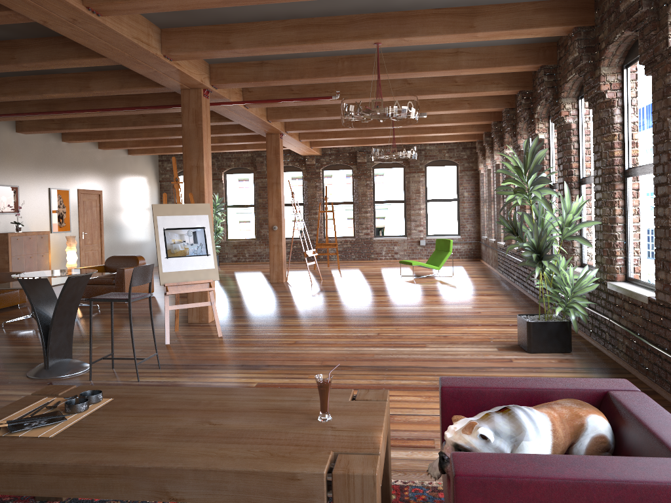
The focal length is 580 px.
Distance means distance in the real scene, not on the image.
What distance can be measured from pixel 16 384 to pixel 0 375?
1.46 ft

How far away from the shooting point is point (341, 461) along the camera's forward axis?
1973mm

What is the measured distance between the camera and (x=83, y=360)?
19.0 ft

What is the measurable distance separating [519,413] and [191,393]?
151 cm

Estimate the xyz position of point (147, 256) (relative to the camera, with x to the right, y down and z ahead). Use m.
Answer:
(-5.34, 0.90, 16.46)

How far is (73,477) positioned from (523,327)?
15.1 ft

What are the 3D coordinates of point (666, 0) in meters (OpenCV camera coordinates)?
(2.26, -1.54, 3.97)

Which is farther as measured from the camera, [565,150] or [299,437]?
[565,150]

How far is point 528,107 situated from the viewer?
844 centimetres

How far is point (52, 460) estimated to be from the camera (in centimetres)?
205

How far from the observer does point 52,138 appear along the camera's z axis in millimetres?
12262

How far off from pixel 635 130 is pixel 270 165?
7881 mm

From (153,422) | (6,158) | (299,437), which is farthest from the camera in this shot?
(6,158)

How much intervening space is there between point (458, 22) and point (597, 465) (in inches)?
188

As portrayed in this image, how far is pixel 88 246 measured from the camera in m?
13.5

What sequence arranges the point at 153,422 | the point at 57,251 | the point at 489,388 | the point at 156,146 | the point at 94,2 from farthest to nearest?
1. the point at 156,146
2. the point at 57,251
3. the point at 94,2
4. the point at 489,388
5. the point at 153,422

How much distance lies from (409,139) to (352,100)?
902 cm

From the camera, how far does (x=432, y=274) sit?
12.9 metres

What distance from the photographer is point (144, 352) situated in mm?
6058

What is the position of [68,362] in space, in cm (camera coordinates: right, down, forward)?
(-247, 127, 536)

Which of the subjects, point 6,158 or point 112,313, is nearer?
point 112,313

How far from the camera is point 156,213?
671cm

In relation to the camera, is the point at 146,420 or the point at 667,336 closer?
the point at 146,420
